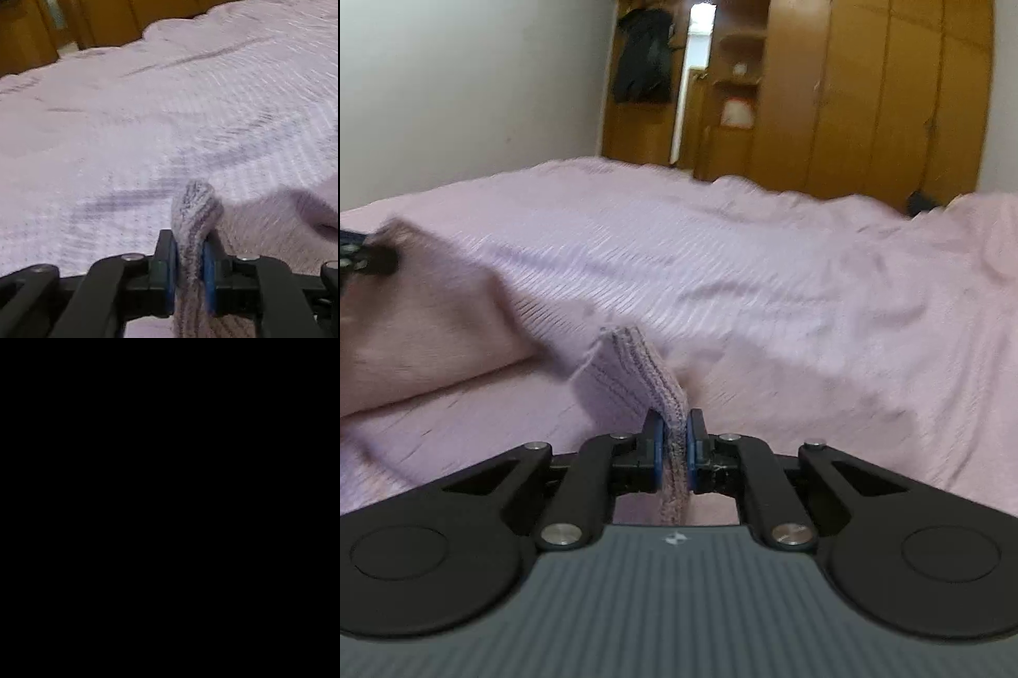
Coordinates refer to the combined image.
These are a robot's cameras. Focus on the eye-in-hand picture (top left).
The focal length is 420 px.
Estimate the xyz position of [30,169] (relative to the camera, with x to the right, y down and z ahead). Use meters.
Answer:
(-0.199, 0.002, 0.567)

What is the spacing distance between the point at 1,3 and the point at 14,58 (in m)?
0.480

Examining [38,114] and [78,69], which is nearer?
[38,114]

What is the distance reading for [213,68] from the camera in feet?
2.483

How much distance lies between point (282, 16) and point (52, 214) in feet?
2.728

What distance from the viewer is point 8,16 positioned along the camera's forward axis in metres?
2.797

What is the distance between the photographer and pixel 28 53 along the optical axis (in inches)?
114.30

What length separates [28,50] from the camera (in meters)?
2.888

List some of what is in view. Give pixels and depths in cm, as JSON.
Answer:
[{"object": "bed", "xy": [236, 84], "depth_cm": 62.6}]

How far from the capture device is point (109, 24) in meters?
2.679

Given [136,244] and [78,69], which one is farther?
[78,69]

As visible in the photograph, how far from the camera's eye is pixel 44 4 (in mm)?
2749

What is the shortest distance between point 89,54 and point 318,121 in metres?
1.057

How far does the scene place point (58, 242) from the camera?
0.374m

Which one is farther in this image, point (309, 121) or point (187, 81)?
point (187, 81)

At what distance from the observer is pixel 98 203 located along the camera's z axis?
0.410 meters

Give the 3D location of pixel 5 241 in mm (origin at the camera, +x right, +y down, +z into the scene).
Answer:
(-170, 77, 403)
